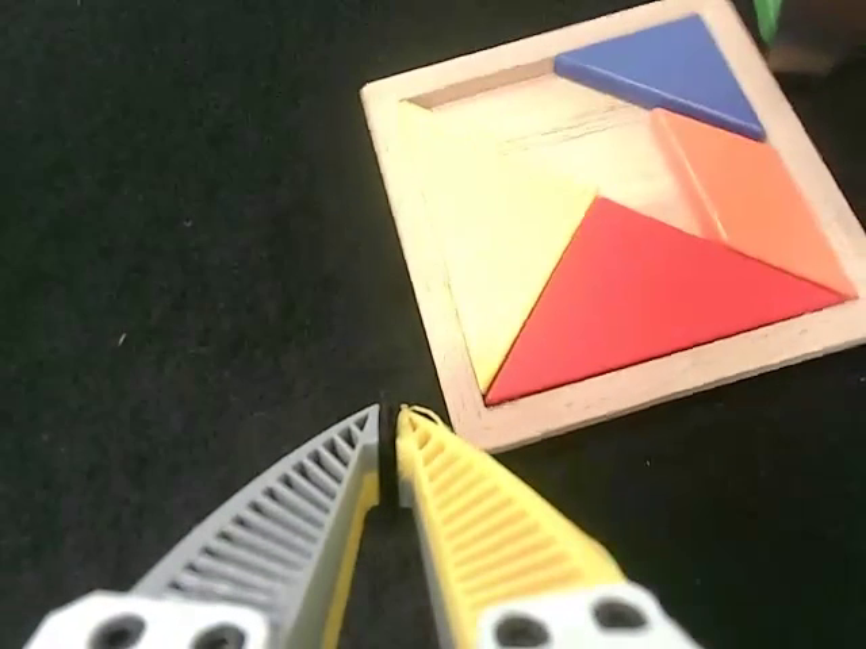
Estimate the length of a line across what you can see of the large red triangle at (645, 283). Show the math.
True size ≈ 4.5 cm
Edges: (623, 206), (666, 353)
Apparent size = √((666 − 623)² + (353 − 206)²) = 153 px
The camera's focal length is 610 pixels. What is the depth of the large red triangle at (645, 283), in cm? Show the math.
Depth = focal length × true size / apparent size = 610 × 4.5 / 153 = 17.9 cm
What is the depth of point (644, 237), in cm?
17.8
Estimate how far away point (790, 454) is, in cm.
15.6
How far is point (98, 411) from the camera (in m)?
0.180
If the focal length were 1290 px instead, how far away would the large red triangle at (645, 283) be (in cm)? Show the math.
Depth = focal length × true size / apparent size = 1290 × 4.5 / 153 = 37.9 cm
